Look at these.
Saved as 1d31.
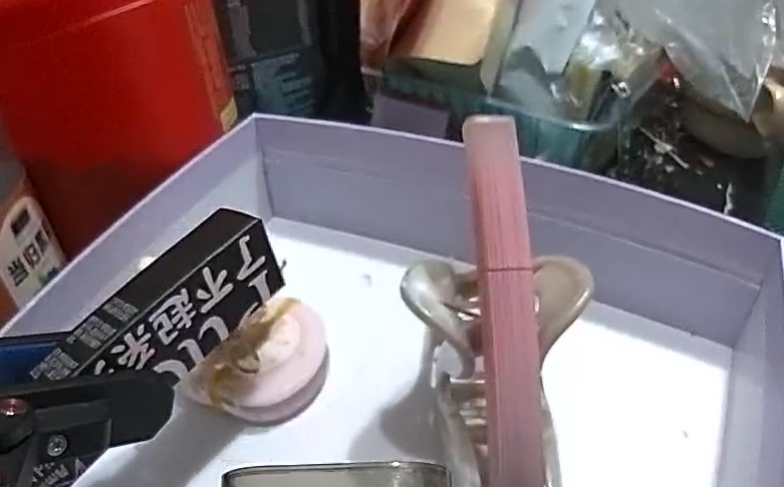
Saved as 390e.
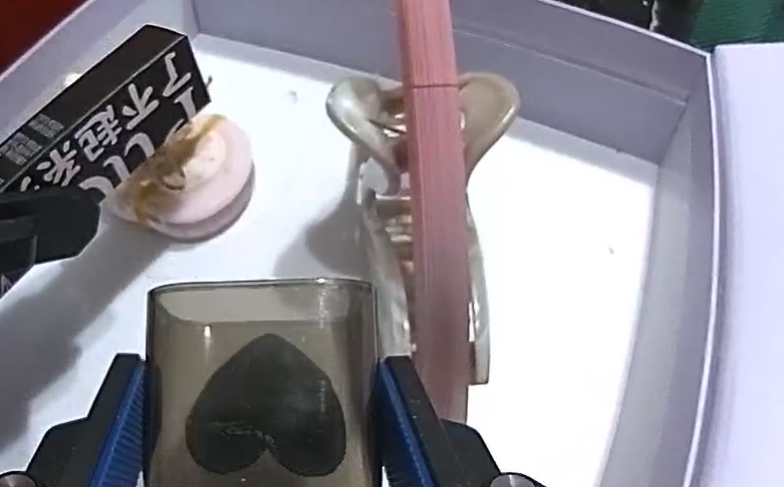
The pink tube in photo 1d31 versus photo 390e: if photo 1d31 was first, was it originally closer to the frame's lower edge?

Yes.

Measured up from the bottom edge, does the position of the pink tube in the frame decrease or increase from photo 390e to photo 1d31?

Decrease.

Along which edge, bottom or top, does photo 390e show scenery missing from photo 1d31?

Bottom.

